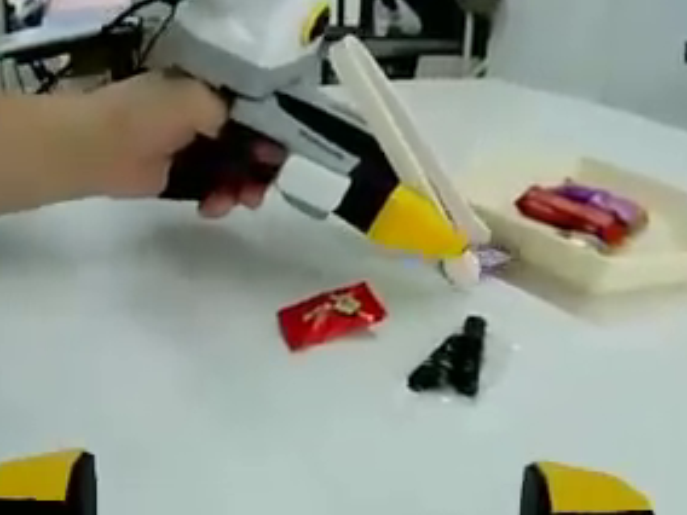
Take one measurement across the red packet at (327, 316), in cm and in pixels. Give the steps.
Actual span: about 4.7 cm
Edges: (281, 331), (378, 300)
Span in the image = sqrt((378 - 281)^2 + (331 - 300)^2) = 102 px
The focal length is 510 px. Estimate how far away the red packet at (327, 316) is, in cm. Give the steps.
Depth = focal length * actual span / span in the image = 510 * 4.7 / 102 = 23.5 cm
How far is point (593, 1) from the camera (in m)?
1.99
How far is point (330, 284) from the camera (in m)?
0.27
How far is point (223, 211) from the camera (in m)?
0.28
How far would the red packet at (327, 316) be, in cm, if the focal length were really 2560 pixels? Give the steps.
Depth = focal length * actual span / span in the image = 2560 * 4.7 / 102 = 118.0 cm
